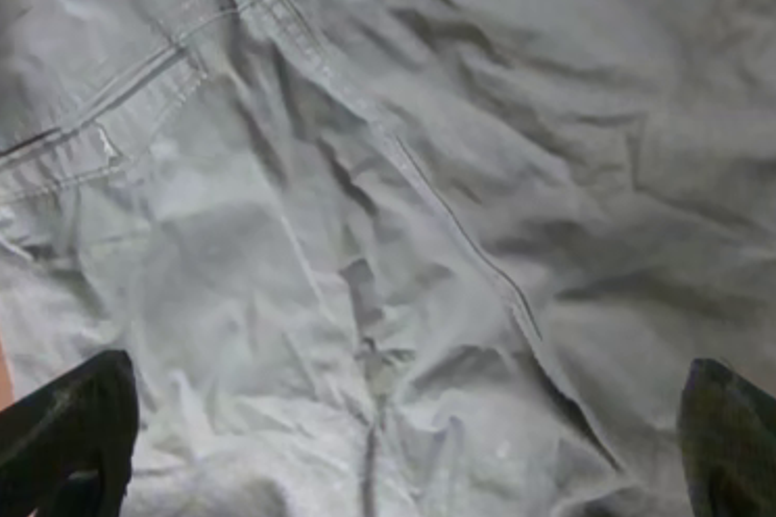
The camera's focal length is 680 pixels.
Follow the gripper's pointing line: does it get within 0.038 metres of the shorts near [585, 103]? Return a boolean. False
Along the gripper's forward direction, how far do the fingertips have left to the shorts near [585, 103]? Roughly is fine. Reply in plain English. Projected onto the approach axis, the distance from the fingertips to the shorts near [585, 103] comes to 0.18 metres.
